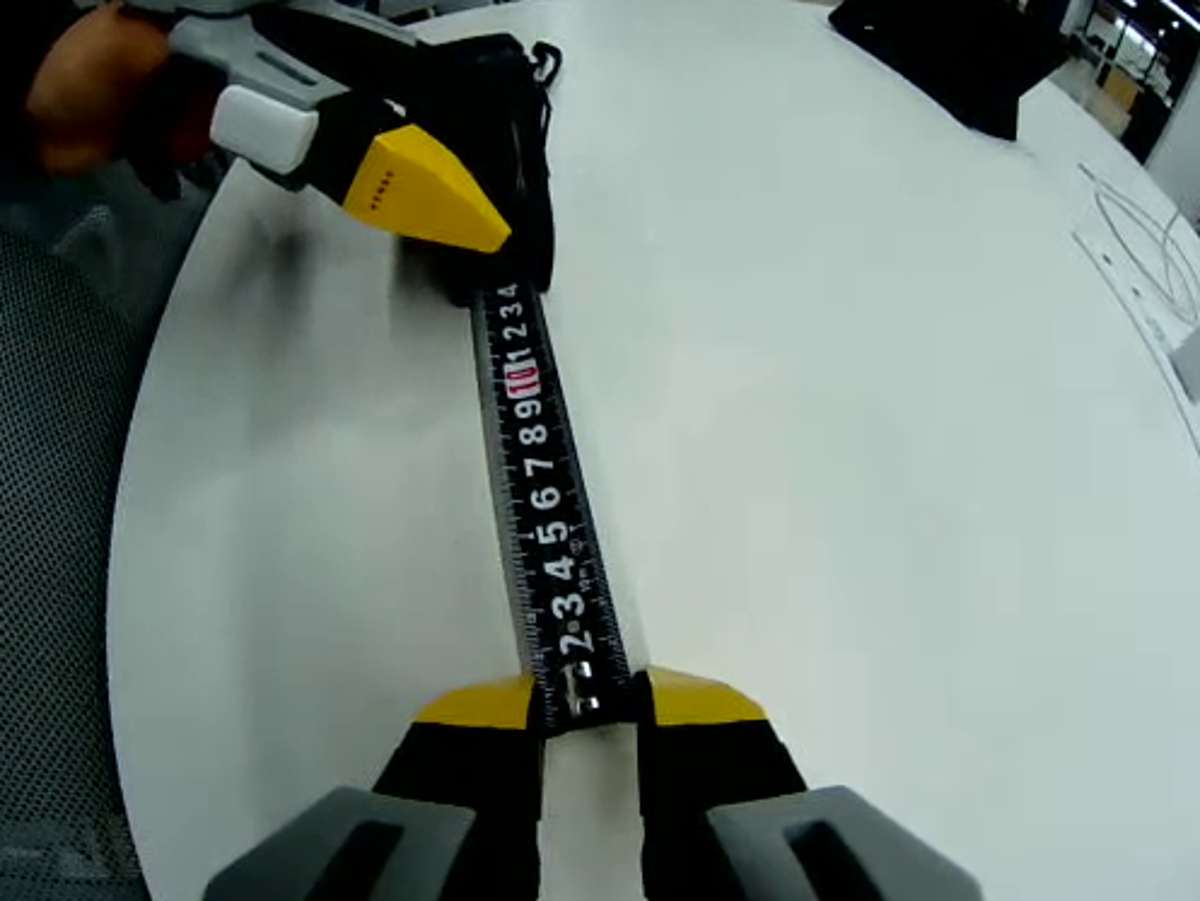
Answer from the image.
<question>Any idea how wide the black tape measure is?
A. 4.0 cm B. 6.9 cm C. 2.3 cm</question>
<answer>C</answer>
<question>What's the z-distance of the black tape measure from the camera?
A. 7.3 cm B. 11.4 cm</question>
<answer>B</answer>
